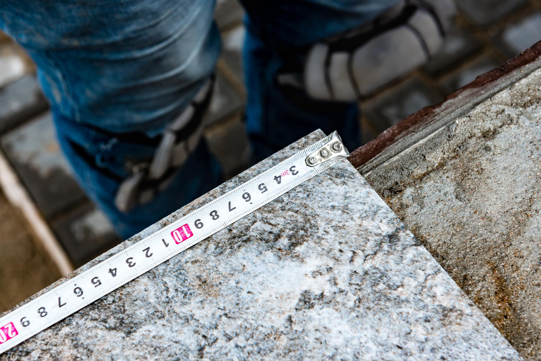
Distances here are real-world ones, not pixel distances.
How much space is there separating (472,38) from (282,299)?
190cm

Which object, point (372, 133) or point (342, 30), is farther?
point (372, 133)

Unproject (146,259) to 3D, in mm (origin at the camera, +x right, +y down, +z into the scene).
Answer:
(-231, 147, 840)

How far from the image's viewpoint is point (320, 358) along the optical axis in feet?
2.43

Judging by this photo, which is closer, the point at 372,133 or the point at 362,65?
the point at 362,65

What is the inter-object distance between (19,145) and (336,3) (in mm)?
1562

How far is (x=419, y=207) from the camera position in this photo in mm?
921

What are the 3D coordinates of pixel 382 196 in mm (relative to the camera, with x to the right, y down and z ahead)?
(235, 34, 943)

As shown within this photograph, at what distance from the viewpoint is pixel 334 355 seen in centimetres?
74

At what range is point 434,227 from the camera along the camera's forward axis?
0.90 m

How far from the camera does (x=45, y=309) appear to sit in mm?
811

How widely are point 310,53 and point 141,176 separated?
0.70m

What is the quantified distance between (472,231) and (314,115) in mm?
970

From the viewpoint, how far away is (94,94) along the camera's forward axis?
1.20 m

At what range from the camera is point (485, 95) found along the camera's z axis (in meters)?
1.00

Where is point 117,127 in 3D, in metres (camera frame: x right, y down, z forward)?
(-0.45, -0.16, 1.33)

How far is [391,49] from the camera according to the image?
1.53 m

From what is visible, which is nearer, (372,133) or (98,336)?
(98,336)

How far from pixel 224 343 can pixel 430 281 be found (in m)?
0.37

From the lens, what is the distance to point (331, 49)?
1511 mm

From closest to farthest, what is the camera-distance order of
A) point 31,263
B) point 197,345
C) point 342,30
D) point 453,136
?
point 197,345
point 453,136
point 342,30
point 31,263

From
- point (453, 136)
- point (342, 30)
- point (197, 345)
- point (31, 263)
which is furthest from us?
point (31, 263)

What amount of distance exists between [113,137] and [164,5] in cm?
49
